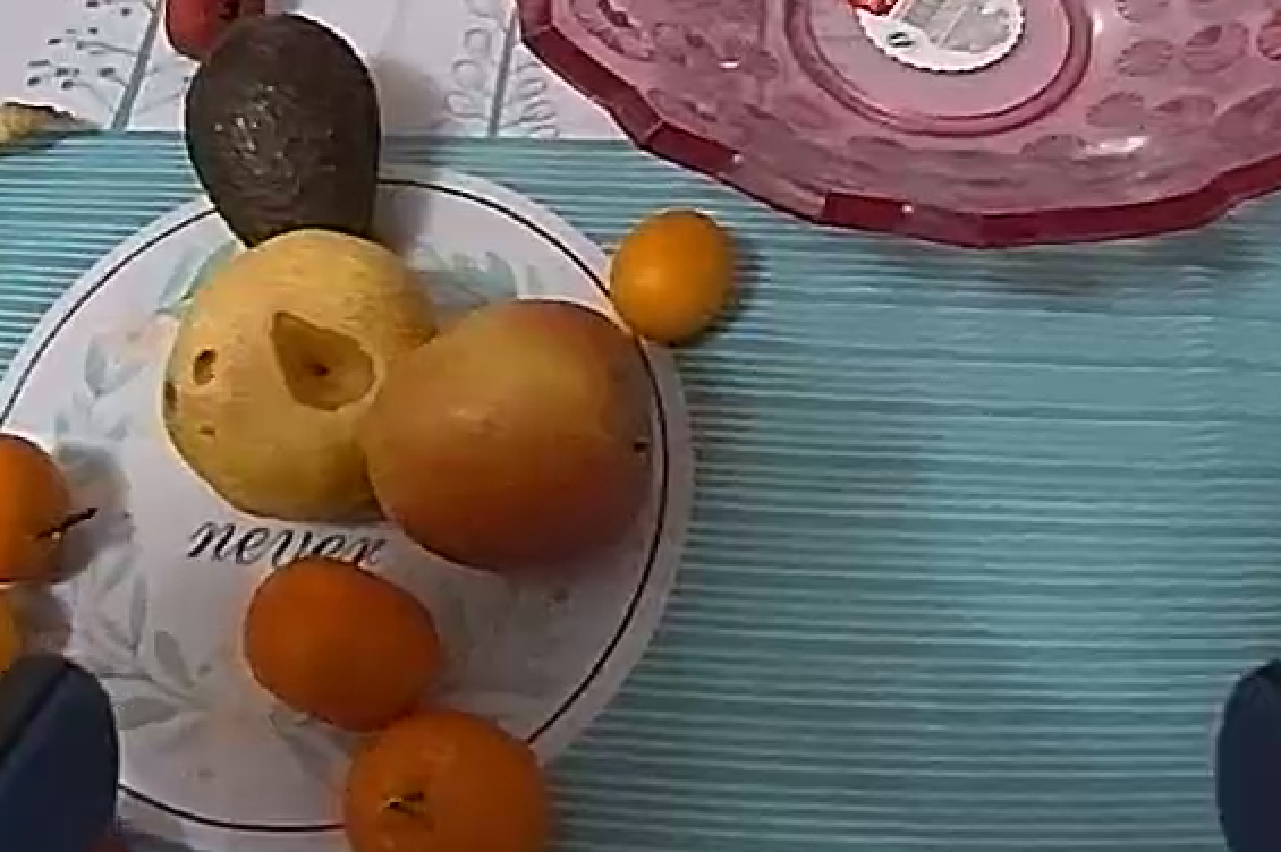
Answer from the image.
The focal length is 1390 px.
If a robot asked for the item further right, in the camera's view, chose wrongly, which did it take, the avocado @ <282, 121> or the reddish apple @ <508, 433>?
Answer: the avocado
If objects were handed over in order from the top of the image to the bottom, which of the avocado @ <282, 121> or the yellow pear @ <293, 390> would be handed over first?
Answer: the avocado
If a tracker's offset is estimated x minus true x (rightward positive), and it put the estimate on the reddish apple @ <508, 433> when the truth was the yellow pear @ <293, 390>, is the offset positive or negative?
Answer: positive
Suppose the image were accidentally flipped top-to-bottom. On which side of centre would the yellow pear @ <293, 390> then be, left or right?
Answer: left
If a banner gradually covered the image from the top down, which of the avocado @ <282, 121> or the yellow pear @ <293, 390> would be hidden first?
Answer: the avocado
Scanning sideways across the image, starting from which edge, right or left, would the avocado @ <282, 121> turn up sooner?
Answer: left
